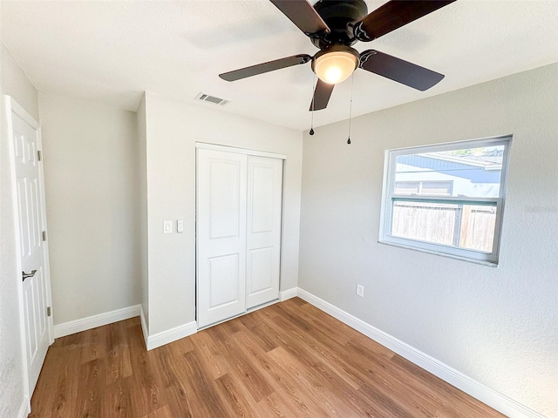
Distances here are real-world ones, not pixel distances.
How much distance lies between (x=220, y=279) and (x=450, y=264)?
7.38 feet

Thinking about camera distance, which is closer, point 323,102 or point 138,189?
point 323,102

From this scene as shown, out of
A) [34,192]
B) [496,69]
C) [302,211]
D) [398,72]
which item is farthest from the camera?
[302,211]

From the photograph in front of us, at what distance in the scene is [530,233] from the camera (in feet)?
5.11

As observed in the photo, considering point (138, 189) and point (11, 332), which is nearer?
point (11, 332)

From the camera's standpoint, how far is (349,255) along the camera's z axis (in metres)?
2.69

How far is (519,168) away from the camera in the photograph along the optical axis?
5.25 feet

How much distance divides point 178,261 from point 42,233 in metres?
1.18

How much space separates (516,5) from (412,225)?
164 centimetres

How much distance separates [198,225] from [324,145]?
1.81m

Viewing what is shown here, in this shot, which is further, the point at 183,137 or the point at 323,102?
the point at 183,137

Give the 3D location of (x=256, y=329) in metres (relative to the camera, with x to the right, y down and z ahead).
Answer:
(-0.25, 1.34, 2.57)

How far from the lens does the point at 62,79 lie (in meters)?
1.84

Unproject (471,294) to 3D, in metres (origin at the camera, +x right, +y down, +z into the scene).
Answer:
(1.51, 0.67, 1.82)

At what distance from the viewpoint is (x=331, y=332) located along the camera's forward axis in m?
2.56

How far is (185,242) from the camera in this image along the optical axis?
2.35 metres

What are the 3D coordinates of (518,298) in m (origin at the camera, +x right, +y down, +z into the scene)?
(1.67, 0.62, 1.61)

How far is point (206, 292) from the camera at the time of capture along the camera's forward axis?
255cm

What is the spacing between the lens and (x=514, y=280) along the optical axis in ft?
5.33

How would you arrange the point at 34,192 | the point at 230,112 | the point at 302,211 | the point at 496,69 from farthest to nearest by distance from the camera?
the point at 302,211, the point at 230,112, the point at 34,192, the point at 496,69

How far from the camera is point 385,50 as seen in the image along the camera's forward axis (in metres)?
1.40

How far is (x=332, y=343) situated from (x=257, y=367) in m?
0.82

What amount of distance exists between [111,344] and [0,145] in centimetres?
191
